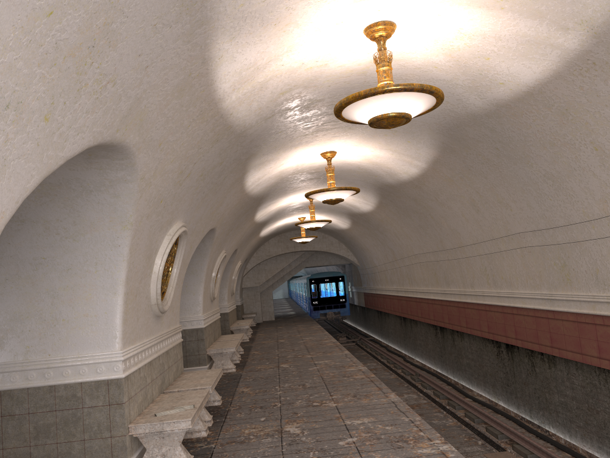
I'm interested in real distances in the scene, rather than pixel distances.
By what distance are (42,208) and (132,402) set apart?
214 cm

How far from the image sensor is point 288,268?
83.9ft

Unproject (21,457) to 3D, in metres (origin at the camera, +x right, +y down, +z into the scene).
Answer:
(-2.67, 2.15, 5.09)

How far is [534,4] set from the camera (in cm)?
440

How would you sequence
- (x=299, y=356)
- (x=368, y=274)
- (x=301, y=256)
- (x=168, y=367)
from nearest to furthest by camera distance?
(x=168, y=367), (x=299, y=356), (x=368, y=274), (x=301, y=256)

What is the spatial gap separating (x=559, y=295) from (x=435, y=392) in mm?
4915

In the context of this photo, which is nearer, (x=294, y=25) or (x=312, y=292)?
(x=294, y=25)

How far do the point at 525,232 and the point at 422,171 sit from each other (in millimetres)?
2260

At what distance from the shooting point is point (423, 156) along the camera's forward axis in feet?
29.7

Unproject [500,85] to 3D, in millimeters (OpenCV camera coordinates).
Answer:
(2122, -1560, 5853)

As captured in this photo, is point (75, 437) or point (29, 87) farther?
point (75, 437)

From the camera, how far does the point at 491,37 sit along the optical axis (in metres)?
5.05

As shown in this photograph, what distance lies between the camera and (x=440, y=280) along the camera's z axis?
13.1 meters

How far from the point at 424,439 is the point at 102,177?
406 centimetres

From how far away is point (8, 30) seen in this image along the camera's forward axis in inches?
87.2

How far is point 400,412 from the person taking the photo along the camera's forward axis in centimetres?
675

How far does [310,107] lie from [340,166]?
415cm

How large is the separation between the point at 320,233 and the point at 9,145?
21.7 m

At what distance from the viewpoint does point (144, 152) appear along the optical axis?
175 inches

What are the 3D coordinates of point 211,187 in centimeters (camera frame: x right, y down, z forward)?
(-130, -59, 753)

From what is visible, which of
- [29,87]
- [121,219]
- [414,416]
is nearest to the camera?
[29,87]

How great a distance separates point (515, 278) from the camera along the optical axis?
9033mm

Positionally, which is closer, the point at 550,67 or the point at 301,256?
the point at 550,67
